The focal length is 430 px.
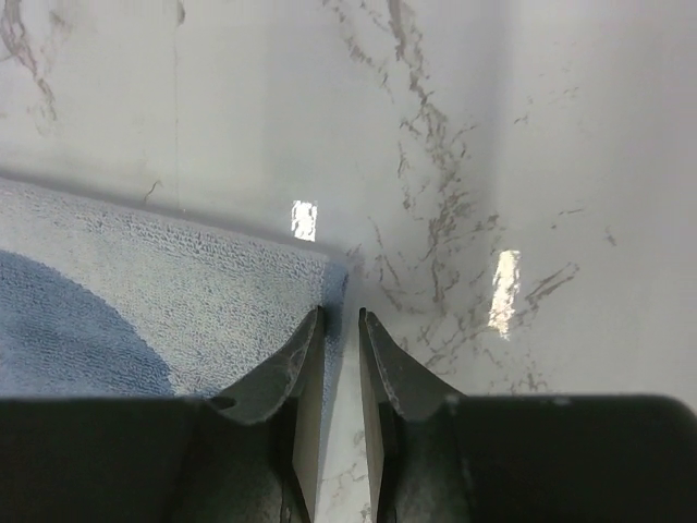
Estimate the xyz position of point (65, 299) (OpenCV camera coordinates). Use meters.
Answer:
(-0.119, 0.016, 0.179)

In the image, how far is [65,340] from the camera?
0.18 metres

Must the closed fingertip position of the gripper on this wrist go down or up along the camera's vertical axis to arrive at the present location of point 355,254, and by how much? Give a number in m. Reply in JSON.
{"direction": "up", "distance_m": 0.024}

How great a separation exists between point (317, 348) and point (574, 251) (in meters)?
0.09

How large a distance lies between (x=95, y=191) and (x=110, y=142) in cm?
2.1

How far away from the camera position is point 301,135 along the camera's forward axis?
0.15 m

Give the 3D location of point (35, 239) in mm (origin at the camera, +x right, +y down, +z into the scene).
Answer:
(-131, -10, 177)

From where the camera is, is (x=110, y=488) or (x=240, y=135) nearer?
(x=110, y=488)

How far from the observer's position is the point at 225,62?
0.486ft

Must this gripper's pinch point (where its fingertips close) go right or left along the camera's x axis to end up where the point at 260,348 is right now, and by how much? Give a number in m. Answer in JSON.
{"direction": "left", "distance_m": 0.031}

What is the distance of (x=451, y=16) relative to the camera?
0.425ft

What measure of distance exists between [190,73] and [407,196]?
0.09 m

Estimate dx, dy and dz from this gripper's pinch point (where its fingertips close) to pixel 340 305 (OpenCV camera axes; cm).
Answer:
(0.0, -0.5, 0.6)

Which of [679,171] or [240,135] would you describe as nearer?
[679,171]

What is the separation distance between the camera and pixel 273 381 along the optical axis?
8.7cm

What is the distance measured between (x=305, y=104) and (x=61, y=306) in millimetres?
135

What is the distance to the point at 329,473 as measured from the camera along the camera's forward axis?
0.17 meters

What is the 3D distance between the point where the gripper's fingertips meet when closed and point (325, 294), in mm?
13

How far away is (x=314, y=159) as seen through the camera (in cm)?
14.7

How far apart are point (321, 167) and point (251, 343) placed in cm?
7.2

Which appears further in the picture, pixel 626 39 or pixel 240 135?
pixel 240 135

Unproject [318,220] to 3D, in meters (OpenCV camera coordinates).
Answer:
(-0.010, -0.015, 0.151)

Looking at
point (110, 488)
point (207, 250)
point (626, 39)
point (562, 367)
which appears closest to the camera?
point (110, 488)

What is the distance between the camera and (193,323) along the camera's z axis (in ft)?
0.55

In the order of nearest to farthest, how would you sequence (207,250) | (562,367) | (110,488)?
(110,488) < (562,367) < (207,250)

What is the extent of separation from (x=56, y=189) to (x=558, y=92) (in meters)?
0.19

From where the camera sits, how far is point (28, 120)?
17.1cm
